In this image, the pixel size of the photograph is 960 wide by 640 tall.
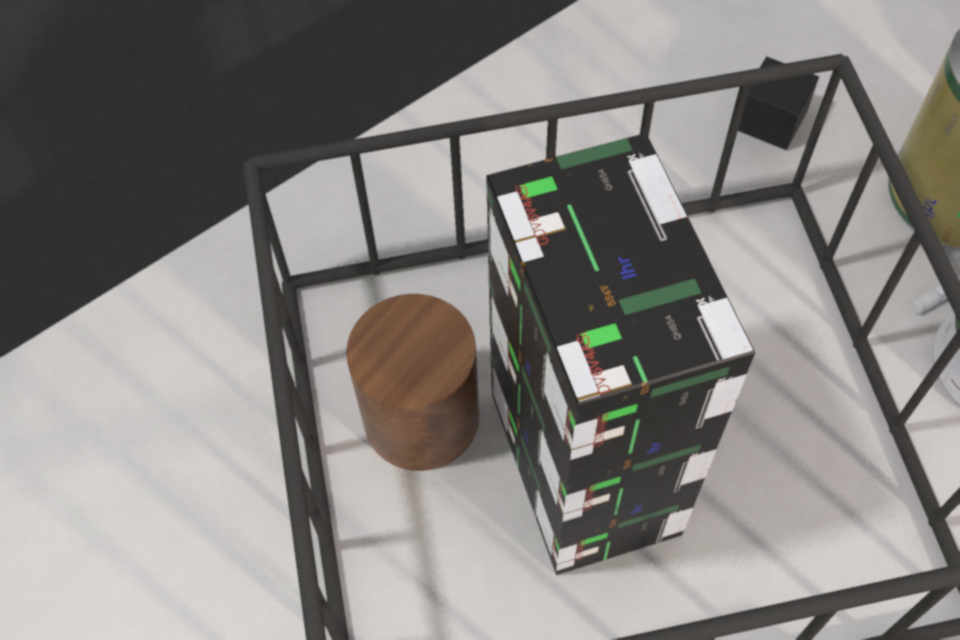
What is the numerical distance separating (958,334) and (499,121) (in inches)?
8.62

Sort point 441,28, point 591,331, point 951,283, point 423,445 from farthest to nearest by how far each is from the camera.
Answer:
point 441,28
point 423,445
point 951,283
point 591,331

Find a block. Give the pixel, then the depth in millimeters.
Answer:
(777, 107), 626 millimeters

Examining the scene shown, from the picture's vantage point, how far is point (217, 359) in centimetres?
59.0

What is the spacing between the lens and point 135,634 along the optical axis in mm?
521

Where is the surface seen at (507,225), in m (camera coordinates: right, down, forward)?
(0.010, -0.034, 0.407)

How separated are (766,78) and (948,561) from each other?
238 mm

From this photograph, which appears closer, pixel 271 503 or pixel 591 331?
pixel 591 331

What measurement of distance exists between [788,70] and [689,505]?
20.8 cm

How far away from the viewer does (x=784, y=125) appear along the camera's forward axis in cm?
63.4

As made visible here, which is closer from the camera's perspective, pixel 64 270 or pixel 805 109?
pixel 805 109

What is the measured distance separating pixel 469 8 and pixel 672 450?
0.561 m

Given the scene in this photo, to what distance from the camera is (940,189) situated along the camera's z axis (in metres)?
0.582

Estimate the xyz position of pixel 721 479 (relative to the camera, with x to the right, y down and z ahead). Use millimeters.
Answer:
(116, 77, 552)

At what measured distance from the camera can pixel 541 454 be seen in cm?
47.3

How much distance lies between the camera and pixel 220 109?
31.53 inches

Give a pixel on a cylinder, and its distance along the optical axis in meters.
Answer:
[415, 380], 0.502 meters

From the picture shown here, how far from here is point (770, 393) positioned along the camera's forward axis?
575 mm

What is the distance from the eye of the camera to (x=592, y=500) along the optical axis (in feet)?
1.496
